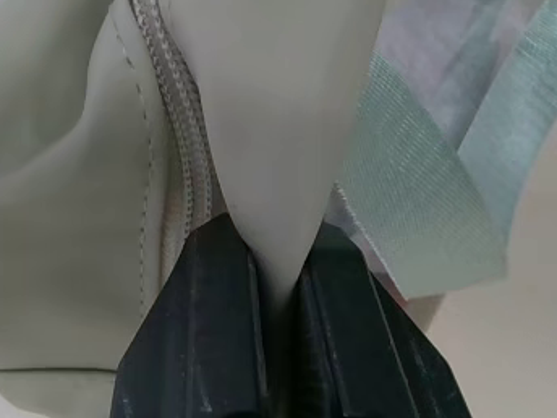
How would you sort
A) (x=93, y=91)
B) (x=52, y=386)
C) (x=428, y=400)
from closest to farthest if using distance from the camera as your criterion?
(x=428, y=400) → (x=93, y=91) → (x=52, y=386)

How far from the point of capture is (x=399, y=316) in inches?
2.81

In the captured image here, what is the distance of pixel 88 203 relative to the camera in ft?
0.31

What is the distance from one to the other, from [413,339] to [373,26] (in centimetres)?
4.0

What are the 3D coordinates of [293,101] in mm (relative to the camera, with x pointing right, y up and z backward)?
(2, 12, -75)

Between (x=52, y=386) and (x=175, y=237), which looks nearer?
(x=175, y=237)

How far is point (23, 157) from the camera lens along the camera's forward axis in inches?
3.67

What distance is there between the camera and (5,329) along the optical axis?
10.9 cm

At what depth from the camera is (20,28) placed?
0.313 ft

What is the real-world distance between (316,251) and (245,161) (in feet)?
0.05

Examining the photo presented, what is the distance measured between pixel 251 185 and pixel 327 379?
25mm

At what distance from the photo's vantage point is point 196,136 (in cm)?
8.8

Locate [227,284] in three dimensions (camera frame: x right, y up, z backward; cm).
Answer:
(-0.6, -0.8, -7.0)

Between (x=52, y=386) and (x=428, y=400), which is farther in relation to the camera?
(x=52, y=386)

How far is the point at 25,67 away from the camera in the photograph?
0.09 meters

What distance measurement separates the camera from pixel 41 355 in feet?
0.38

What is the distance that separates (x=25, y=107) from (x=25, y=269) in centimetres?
2.7

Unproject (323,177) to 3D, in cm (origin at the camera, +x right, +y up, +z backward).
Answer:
(0.5, 0.4, -7.5)

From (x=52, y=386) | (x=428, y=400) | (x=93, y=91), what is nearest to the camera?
(x=428, y=400)

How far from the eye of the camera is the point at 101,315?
10.9cm

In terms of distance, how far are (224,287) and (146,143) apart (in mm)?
30
